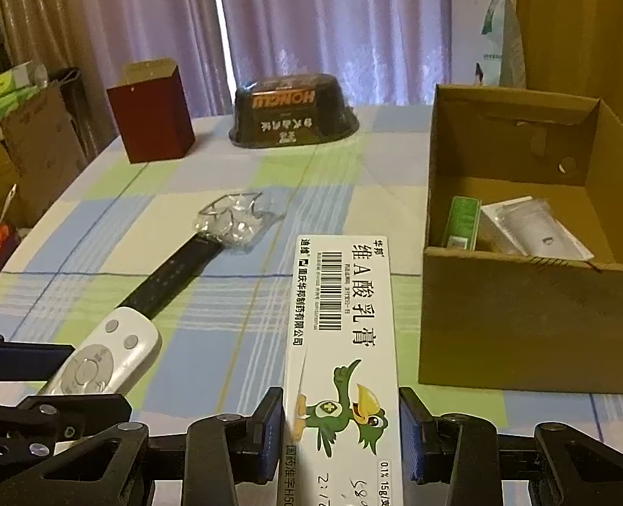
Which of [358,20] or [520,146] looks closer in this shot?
[520,146]

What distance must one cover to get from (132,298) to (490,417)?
35.3 cm

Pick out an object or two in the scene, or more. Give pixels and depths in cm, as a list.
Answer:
- white ointment box [343,374]: 13.0 cm
- green carton [463,221]: 39.0 cm
- open cardboard box [541,320]: 25.6 cm

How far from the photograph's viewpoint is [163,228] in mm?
554

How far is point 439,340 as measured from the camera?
11.46 inches

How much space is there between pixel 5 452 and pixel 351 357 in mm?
113

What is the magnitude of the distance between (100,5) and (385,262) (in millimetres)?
1812

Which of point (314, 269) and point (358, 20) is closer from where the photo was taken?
point (314, 269)

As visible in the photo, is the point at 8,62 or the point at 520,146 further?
the point at 8,62

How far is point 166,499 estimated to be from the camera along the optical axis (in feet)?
0.892

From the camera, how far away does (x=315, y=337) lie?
0.139 m

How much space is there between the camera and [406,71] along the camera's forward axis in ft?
4.928

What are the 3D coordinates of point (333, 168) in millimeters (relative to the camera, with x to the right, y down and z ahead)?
(30, -117, 615)

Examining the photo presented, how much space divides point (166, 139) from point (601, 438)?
0.698 meters

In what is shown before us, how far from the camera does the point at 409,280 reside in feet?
1.391

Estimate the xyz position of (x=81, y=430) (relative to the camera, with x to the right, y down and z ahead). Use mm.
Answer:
(-92, 67, 150)

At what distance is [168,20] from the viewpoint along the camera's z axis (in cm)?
147.1

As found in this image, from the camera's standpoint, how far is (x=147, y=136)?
0.686 meters
